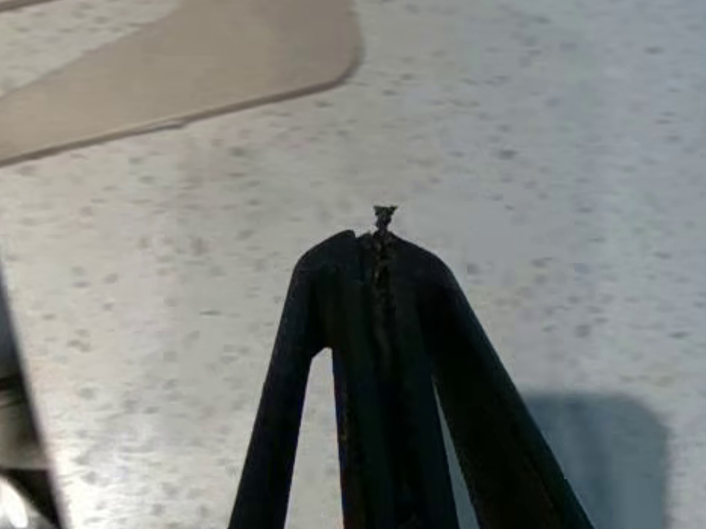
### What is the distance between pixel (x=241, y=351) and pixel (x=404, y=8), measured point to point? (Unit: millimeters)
About 118 millimeters apart.

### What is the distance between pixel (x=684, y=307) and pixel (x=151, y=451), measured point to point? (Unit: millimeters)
About 159 millimeters apart.

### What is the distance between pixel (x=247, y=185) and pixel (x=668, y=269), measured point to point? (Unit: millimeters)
About 127 millimeters apart.

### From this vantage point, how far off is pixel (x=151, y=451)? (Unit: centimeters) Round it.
27 centimeters or so.

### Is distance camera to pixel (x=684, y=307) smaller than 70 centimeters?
Yes.

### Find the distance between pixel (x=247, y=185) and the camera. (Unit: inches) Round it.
It's about 11 inches away.

